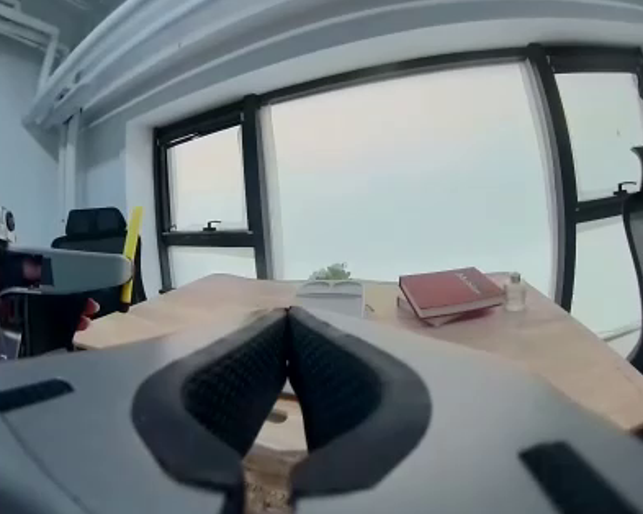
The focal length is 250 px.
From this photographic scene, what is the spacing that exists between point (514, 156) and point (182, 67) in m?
1.894

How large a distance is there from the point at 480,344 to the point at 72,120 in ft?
8.815

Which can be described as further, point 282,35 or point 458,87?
point 458,87

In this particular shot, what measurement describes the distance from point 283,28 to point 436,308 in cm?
128.8

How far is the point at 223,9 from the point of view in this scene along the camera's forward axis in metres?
0.633

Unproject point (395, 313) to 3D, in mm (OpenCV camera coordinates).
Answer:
(212, 167, 731)

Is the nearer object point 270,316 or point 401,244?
point 270,316

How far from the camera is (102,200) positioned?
4.737ft

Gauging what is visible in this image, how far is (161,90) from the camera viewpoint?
3.582 feet

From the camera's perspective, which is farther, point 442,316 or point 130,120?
point 130,120

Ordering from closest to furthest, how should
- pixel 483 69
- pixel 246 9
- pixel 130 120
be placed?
pixel 246 9, pixel 483 69, pixel 130 120

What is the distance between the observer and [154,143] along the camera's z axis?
145.2 centimetres

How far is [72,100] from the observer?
0.963m

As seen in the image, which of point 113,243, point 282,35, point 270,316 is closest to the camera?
point 270,316

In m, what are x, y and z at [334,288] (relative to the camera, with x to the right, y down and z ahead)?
(0.039, 0.094, 0.743)

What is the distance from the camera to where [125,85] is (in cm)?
107.1

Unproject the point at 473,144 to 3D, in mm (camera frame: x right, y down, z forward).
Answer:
(776, -510, 1055)

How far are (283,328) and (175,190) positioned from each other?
1883 mm

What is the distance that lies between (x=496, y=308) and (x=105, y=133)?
8.159 ft

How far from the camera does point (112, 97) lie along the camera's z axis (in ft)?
3.795

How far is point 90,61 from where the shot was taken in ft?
2.226

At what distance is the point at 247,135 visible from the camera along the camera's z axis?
4.109 ft

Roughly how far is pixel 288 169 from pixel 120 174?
1226 mm
